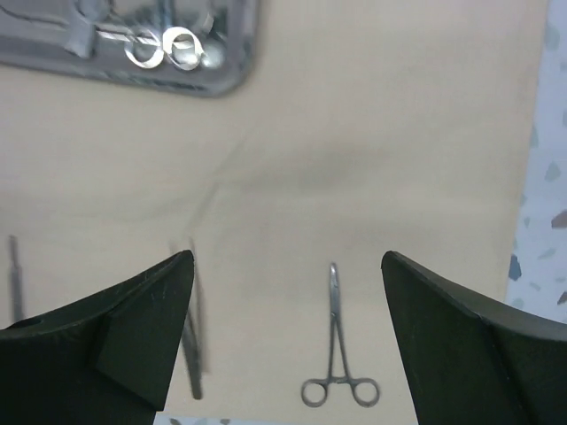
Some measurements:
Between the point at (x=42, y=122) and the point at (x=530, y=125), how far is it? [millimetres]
372
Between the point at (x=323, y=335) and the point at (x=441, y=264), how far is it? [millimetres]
115
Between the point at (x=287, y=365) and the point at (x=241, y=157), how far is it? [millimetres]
188
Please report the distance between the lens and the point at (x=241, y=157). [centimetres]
26.9
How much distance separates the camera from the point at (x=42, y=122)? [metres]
0.277
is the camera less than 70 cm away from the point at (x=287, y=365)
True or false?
True.
